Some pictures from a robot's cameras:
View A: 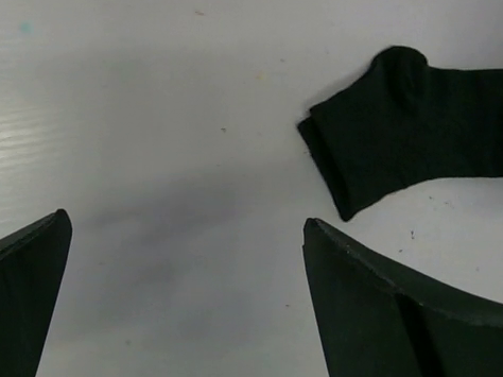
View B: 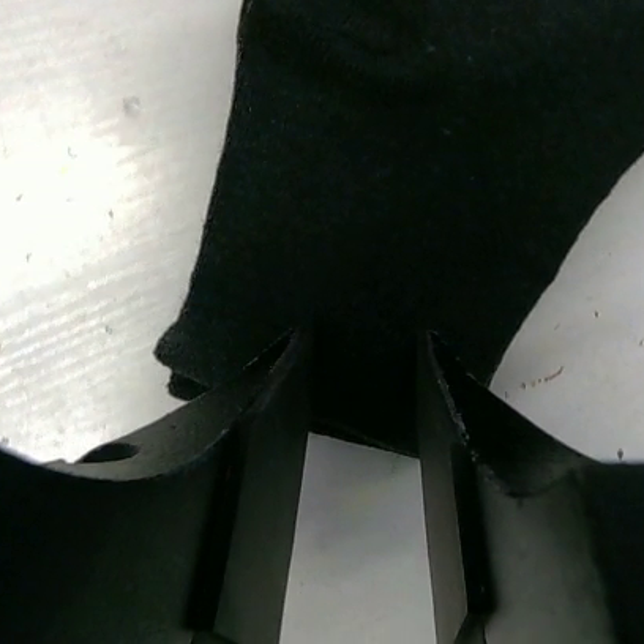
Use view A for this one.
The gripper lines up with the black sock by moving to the right.
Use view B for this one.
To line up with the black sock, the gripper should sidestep right.
